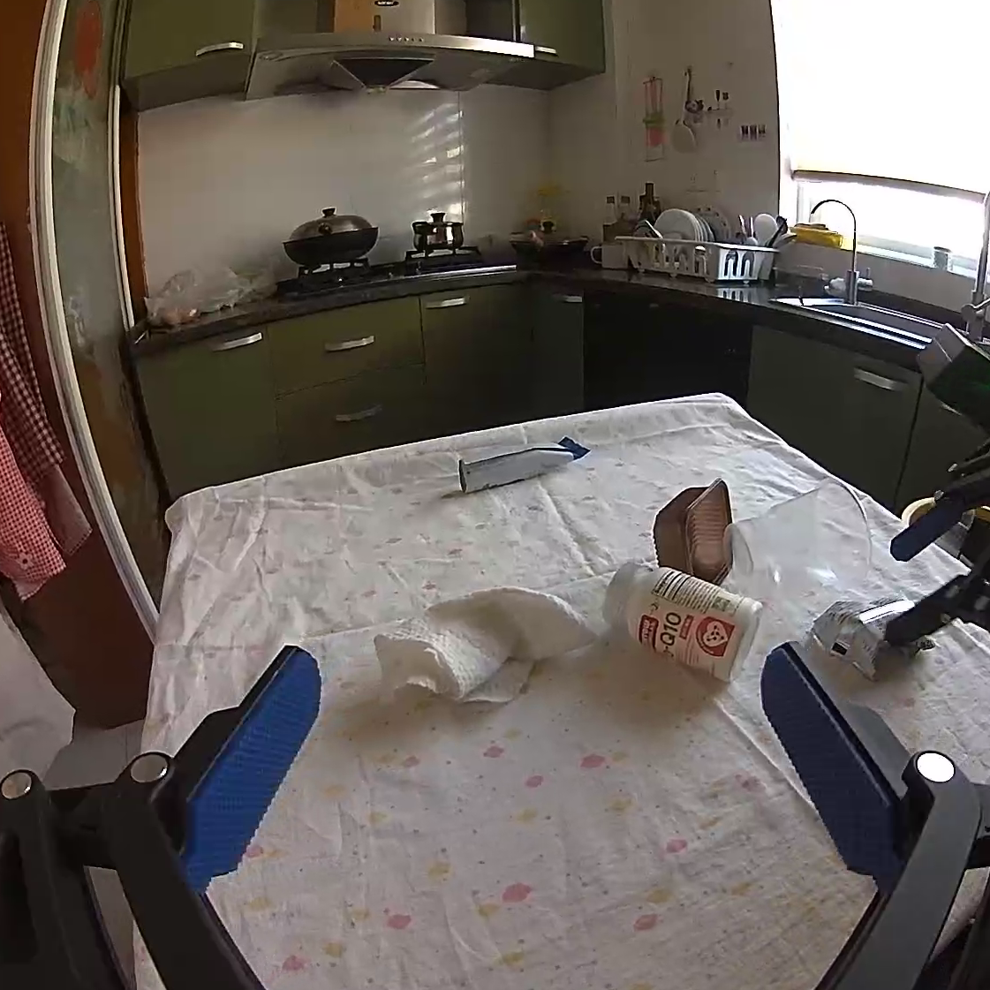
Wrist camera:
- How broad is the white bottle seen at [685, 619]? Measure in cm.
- 4.4 cm.
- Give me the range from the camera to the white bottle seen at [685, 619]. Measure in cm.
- 26.9 cm.
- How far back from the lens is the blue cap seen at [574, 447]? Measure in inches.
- 20.4 in.
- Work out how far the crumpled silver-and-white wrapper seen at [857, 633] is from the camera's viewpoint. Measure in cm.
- 26.7 cm.
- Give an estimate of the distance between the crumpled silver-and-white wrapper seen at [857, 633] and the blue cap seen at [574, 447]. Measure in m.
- 0.320 m.
